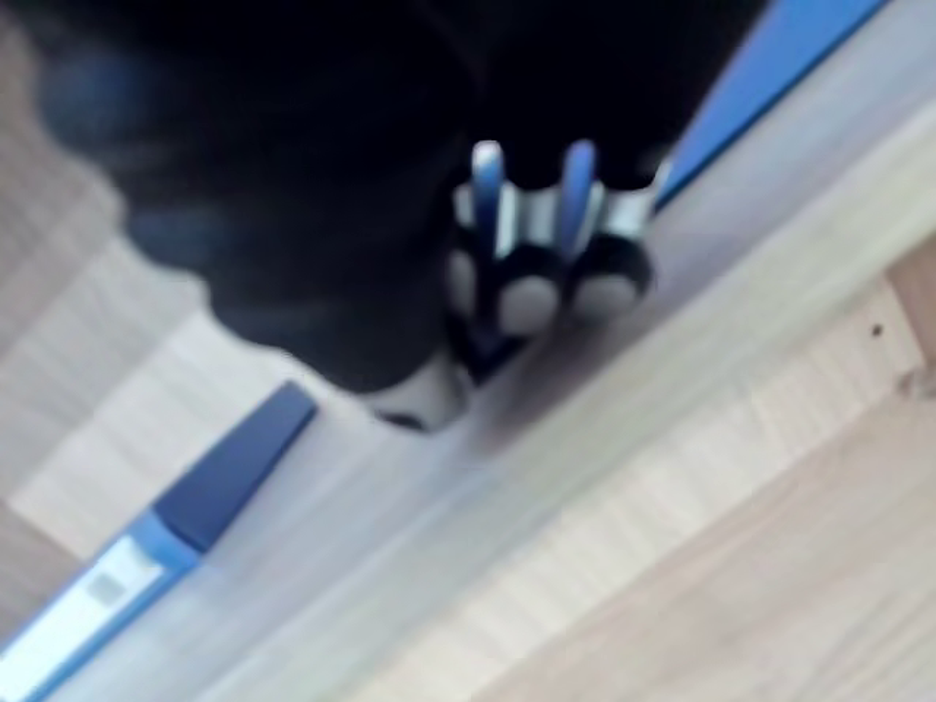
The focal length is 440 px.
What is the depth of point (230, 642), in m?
0.133
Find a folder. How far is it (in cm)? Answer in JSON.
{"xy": [220, 470], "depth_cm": 25.4}
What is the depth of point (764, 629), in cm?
39.9
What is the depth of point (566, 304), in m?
0.115
